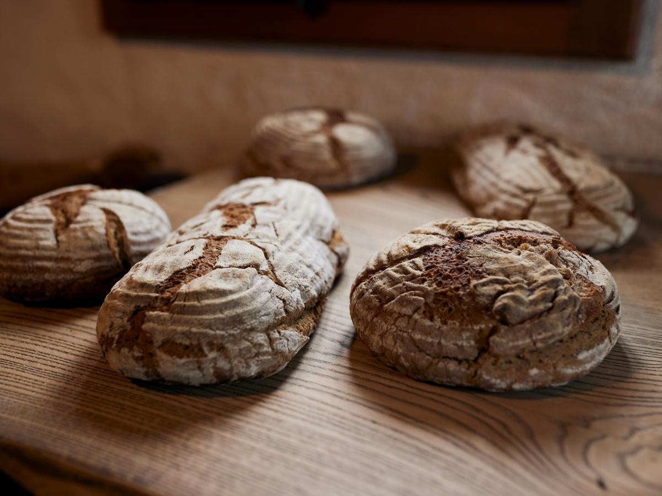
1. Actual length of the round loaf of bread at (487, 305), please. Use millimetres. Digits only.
220
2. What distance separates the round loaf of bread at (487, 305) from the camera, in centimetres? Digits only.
66.0
